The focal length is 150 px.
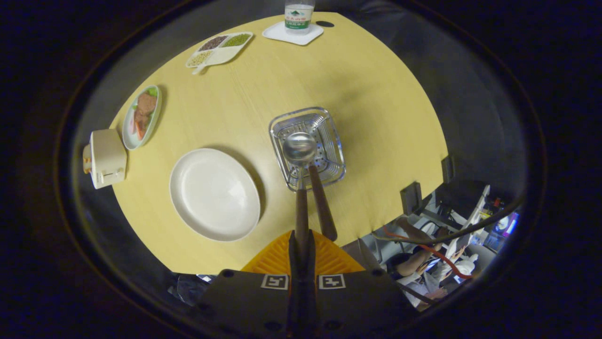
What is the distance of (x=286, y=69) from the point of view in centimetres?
24.1

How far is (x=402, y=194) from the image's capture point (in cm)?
29.2

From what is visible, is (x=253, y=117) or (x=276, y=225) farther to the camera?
(x=276, y=225)

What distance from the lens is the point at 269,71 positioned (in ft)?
0.785

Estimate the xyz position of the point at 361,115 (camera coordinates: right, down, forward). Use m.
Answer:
(0.113, -0.136, 0.269)

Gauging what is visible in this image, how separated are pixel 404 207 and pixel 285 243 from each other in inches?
12.31

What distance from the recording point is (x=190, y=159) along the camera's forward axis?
23.8cm

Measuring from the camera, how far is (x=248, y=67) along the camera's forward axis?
9.13 inches

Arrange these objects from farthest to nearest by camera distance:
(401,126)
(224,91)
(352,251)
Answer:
(352,251) > (401,126) > (224,91)

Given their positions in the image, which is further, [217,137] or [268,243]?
[268,243]

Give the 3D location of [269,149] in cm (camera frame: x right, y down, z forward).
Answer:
(-6.2, -5.5, 26.7)

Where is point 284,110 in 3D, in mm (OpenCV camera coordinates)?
(-36, -135, 257)

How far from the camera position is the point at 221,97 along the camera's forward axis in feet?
0.786

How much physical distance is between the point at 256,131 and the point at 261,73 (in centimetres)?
14.8

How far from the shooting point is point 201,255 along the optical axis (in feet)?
0.962

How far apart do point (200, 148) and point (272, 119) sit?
0.471 ft

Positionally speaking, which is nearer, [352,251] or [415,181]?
[415,181]

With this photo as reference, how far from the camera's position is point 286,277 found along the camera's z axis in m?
0.065

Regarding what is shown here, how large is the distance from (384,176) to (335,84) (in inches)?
9.42

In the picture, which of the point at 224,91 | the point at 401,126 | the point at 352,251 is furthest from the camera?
the point at 352,251

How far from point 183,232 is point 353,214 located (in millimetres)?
420

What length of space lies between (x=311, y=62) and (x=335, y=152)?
23.2 cm

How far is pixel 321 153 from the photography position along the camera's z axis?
0.267 metres
